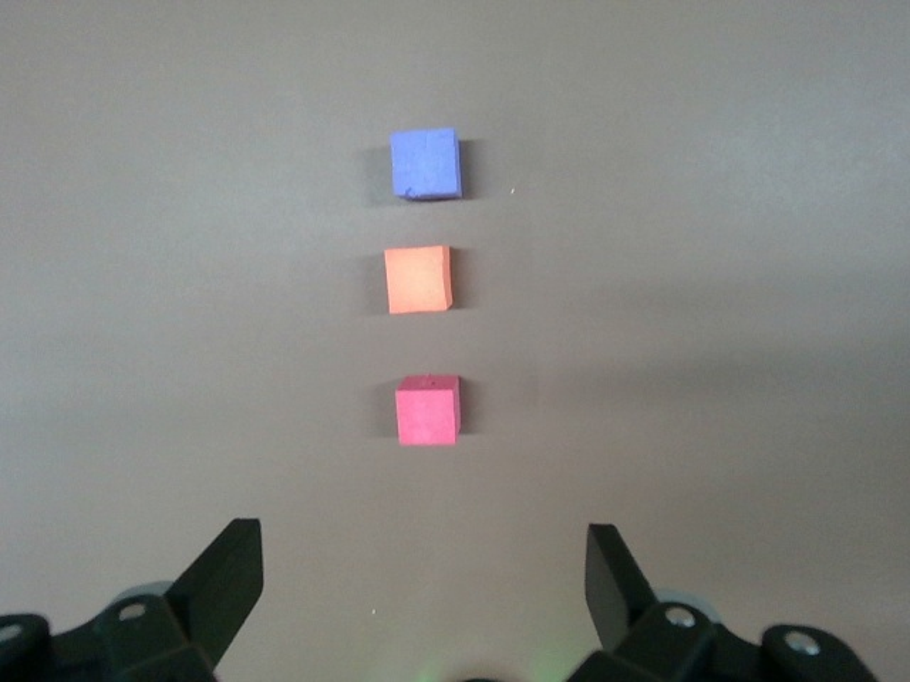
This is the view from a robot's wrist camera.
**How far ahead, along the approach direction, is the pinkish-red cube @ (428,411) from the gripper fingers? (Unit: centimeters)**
40.3

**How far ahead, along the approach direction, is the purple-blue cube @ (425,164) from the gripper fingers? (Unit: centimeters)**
37.7

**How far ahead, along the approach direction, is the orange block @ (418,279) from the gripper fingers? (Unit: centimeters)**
38.7

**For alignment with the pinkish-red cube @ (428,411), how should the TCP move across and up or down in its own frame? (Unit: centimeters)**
left 2.2; down 3.9

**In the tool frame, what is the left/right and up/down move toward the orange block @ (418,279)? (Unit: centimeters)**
left 3.0; up 9.5

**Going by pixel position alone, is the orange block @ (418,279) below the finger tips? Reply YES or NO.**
NO

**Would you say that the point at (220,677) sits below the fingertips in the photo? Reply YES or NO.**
YES

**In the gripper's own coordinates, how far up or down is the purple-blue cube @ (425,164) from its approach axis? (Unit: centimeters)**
up 20.4

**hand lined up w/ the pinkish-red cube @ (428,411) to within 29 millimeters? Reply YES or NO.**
NO

